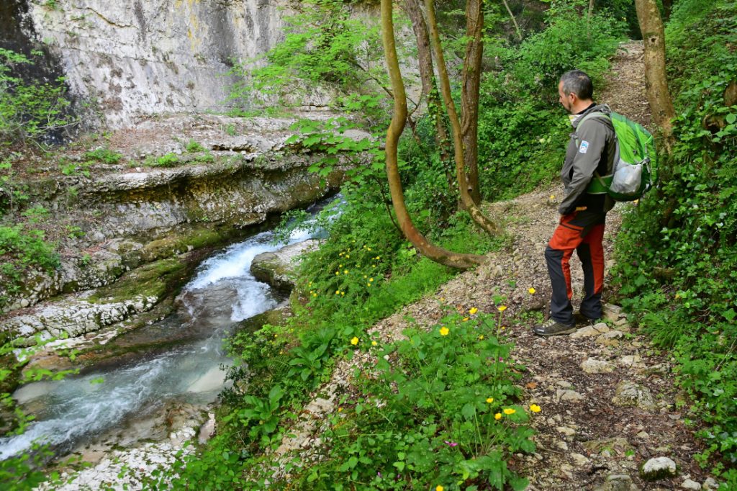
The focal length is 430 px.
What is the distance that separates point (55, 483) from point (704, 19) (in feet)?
41.2

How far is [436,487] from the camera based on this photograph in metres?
2.47

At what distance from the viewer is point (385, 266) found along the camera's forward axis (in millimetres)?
6844

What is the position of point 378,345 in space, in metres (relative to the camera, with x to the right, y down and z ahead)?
(0.09, 0.88, 3.79)

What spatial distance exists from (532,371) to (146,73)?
16.3m

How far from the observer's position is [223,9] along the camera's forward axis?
16.4 metres

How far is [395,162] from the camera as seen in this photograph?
512cm

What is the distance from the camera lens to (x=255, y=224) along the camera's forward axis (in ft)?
41.9

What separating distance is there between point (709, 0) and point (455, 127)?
8505 millimetres

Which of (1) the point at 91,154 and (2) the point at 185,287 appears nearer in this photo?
(2) the point at 185,287

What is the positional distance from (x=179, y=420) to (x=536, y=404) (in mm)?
4723

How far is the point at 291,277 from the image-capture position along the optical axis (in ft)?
29.1

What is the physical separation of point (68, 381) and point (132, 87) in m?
11.4

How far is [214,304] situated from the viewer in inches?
357

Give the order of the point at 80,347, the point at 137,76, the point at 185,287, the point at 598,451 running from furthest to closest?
the point at 137,76 > the point at 185,287 > the point at 80,347 > the point at 598,451

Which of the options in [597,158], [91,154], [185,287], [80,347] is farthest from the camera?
[91,154]

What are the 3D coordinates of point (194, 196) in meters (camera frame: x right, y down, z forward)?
(-4.98, -1.41, 12.40)

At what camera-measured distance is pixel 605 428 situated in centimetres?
290

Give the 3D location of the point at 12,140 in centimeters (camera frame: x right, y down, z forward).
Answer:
(-918, -272, 1116)

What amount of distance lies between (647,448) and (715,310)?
129cm

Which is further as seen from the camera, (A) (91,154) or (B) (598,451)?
(A) (91,154)

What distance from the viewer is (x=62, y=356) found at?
283 inches

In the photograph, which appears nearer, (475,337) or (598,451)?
(598,451)
